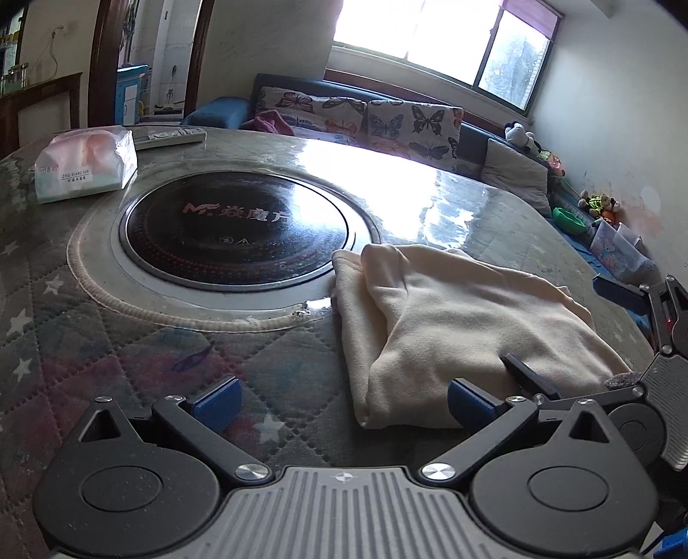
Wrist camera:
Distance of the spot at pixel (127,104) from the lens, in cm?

218.9 centimeters.

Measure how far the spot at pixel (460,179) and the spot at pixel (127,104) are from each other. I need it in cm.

314.2 centimeters.

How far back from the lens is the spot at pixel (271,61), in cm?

157.7 centimeters.

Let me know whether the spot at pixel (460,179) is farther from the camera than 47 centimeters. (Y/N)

Y.

